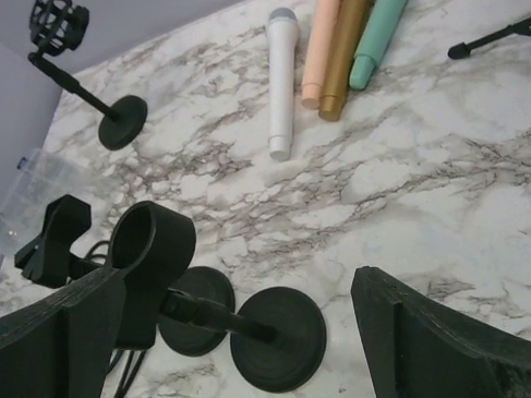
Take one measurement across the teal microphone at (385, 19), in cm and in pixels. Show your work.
Actual size ≈ 3.4 cm
Endpoints: (371, 13), (396, 25)
Size in pixels = √((396 - 371)² + (25 - 13)²) = 28 px
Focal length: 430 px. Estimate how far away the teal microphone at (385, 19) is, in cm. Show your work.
Depth = focal length × actual size / size in pixels = 430 × 3.4 / 28 = 52.2 cm
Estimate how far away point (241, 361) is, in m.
0.46
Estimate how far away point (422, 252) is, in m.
0.42
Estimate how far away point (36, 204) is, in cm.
78.9
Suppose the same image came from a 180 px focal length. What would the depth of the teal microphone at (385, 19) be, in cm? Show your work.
Depth = focal length × actual size / size in pixels = 180 × 3.4 / 28 = 21.9 cm
